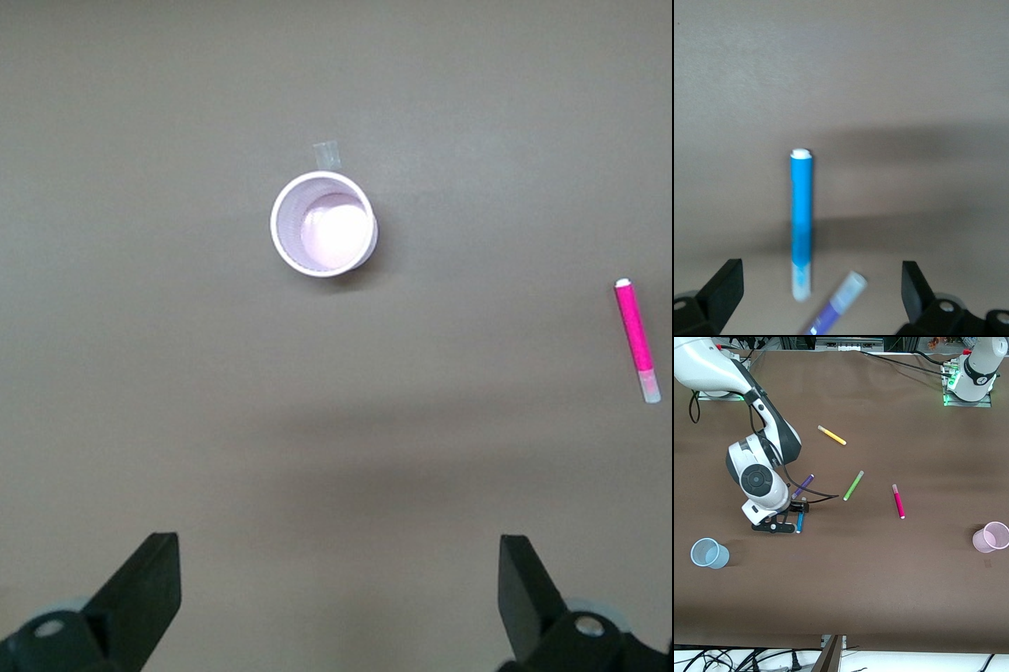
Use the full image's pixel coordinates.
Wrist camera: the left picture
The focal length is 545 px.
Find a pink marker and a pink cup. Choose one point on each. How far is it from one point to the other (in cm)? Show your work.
Pink marker: pixel (636, 341), depth ≈ 55.1 cm
Pink cup: pixel (325, 226), depth ≈ 55.6 cm
Gap across the image ≈ 33.8 cm
Depth gap = 55.6 − 55.1 = 0.5 cm
Total distance = √(gap across the image² + depth gap²) = √(33.8² + 0.5²) = 33.8 cm
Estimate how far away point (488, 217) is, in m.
0.551
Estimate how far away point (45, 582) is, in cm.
63.7
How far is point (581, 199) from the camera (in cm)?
54.3
